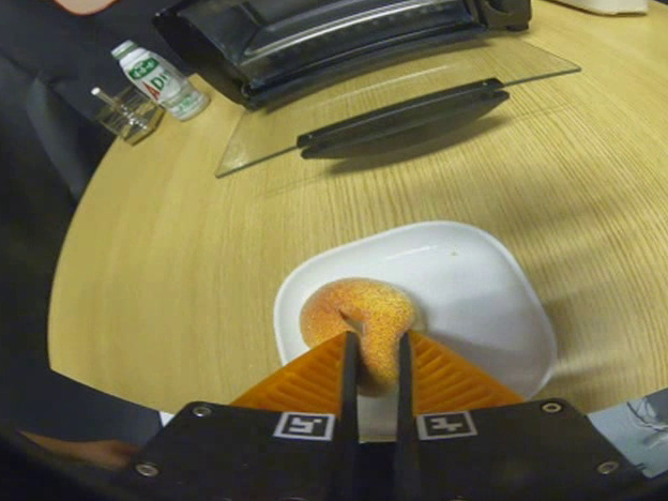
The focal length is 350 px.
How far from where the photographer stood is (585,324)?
153 millimetres

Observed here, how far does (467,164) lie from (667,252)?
15.4cm

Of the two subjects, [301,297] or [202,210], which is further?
[202,210]

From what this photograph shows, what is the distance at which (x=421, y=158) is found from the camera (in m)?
0.241

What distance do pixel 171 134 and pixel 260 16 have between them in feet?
0.798

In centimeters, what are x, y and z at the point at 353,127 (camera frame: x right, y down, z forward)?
(1.1, -8.9, 20.9)

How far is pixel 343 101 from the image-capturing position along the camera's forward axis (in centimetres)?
30.6

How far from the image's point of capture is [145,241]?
0.368 metres

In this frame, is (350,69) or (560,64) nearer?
(560,64)

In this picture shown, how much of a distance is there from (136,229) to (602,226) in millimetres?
465

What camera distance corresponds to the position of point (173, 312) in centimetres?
29.3

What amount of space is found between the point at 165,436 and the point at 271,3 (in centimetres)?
54.9

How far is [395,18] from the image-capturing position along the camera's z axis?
27.6cm

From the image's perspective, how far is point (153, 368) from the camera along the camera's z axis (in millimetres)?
273

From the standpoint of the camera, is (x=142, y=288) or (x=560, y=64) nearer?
(x=560, y=64)

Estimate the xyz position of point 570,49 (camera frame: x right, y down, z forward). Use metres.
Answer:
(0.215, -0.211, 0.217)

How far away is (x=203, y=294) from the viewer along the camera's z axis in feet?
0.937
